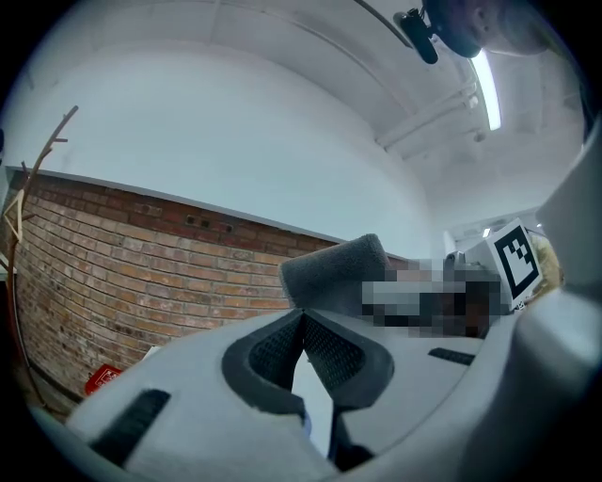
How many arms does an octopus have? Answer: An octopus has eight arms.
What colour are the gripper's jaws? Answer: Black
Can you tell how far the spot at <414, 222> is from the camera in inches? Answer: approx. 62.0 in
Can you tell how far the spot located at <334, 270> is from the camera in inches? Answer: approx. 5.6 in
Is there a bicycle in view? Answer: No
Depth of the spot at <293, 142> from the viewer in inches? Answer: approx. 30.5 in
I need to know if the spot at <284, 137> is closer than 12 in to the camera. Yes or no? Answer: no
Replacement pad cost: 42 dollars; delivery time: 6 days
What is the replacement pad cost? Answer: 42 dollars
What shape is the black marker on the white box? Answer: Square
